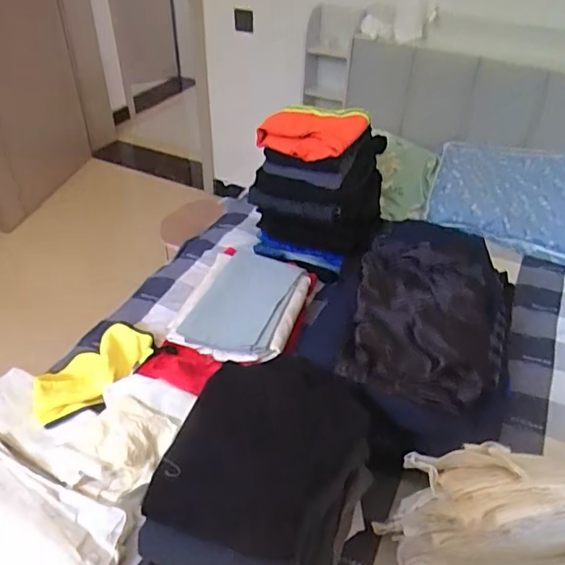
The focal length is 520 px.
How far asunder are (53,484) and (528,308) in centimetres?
114.5

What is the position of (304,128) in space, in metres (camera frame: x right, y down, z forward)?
(0.057, -0.397, 1.335)

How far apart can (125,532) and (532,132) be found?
1.827 metres

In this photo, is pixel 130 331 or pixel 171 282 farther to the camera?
pixel 171 282

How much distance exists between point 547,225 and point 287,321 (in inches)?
34.50

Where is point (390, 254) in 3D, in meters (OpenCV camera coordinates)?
(0.231, -0.060, 1.110)

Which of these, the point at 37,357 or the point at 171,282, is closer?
the point at 171,282

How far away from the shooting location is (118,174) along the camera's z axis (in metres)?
2.718

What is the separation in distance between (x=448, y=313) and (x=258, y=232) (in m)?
0.692

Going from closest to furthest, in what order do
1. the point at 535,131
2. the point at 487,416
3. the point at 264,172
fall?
the point at 487,416 → the point at 264,172 → the point at 535,131

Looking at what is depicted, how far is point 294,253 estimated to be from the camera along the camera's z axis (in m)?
1.468

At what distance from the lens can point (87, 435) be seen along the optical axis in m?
0.975

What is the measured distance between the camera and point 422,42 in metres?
1.836

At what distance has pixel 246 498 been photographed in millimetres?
736

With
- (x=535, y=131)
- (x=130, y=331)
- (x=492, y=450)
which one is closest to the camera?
(x=492, y=450)

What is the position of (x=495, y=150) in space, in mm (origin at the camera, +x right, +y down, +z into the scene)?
(728, -451, 1777)

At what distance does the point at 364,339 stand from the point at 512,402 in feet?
1.324

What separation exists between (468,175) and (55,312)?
168.9cm

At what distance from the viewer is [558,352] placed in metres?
1.202

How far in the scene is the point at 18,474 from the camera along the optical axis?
0.912m

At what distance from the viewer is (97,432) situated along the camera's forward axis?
97.8 cm

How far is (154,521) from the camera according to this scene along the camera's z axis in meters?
0.765

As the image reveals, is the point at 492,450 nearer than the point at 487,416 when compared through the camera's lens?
Yes
